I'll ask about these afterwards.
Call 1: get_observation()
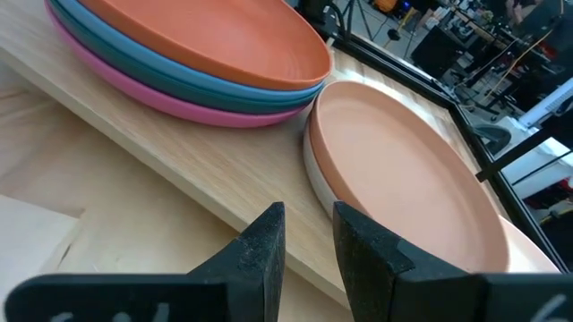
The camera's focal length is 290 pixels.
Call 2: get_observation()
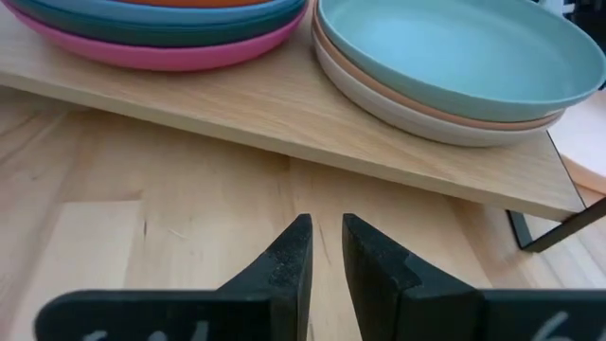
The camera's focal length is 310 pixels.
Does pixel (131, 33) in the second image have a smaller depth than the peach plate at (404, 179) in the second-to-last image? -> yes
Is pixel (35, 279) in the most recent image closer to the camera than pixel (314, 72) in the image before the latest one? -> yes
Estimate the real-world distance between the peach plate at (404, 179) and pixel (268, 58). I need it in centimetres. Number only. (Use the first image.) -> 16.1
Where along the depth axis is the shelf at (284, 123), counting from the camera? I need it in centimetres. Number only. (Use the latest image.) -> 17.2
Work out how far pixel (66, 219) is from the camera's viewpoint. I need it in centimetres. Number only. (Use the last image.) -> 16.8
